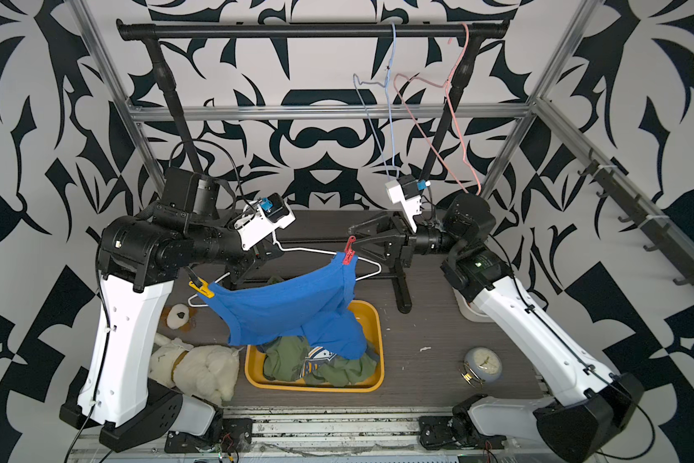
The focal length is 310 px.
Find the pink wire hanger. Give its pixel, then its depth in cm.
(447, 166), 115.3 cm
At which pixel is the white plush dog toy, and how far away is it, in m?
(210, 373), 0.741 m
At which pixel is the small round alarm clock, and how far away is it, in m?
(486, 362), 0.827 m
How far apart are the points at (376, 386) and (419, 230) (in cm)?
42.6
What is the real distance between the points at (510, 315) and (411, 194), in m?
0.233
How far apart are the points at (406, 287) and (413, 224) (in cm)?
51.2
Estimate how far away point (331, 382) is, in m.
0.795
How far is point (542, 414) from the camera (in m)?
0.455
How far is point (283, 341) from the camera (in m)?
0.815
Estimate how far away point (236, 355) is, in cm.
81.3
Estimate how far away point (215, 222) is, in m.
0.461
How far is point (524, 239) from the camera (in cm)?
99.2
